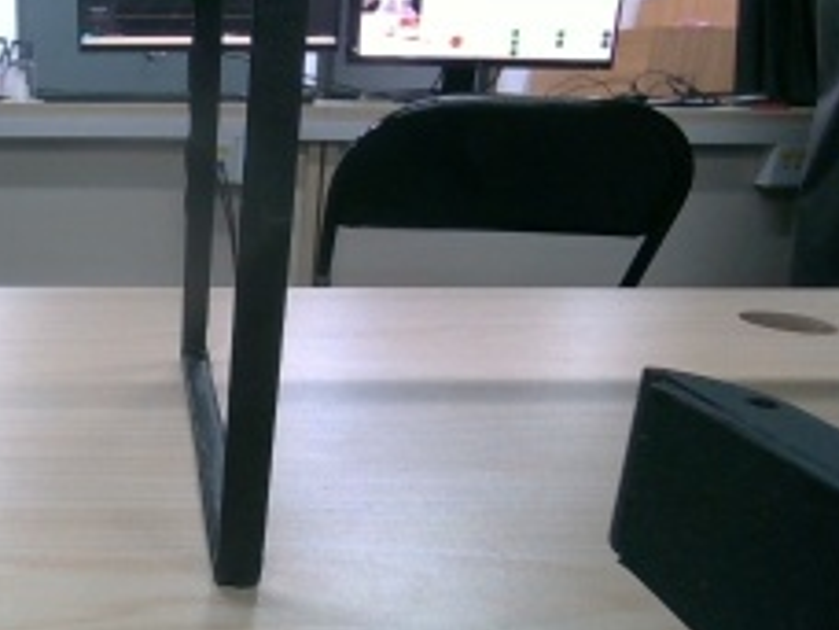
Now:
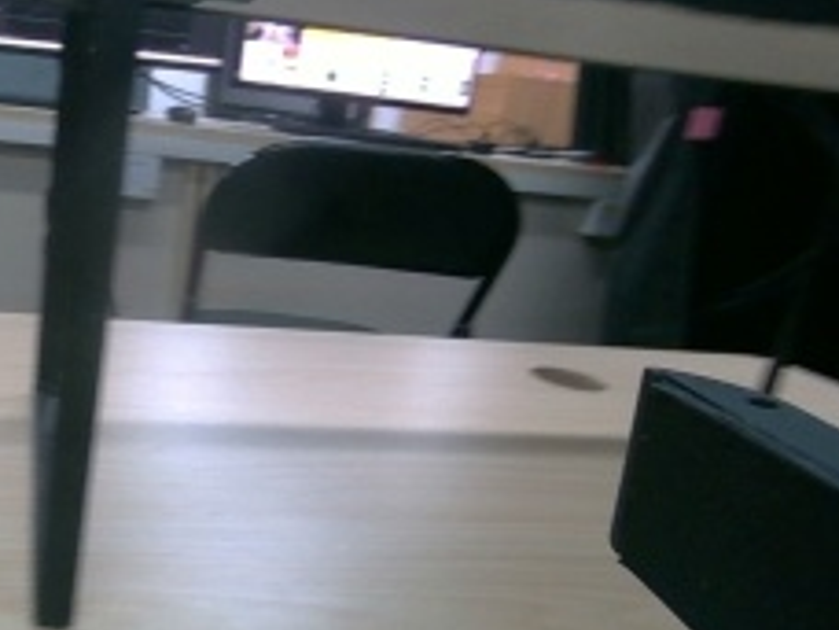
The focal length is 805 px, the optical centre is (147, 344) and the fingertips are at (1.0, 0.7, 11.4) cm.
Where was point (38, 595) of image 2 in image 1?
[213, 553]
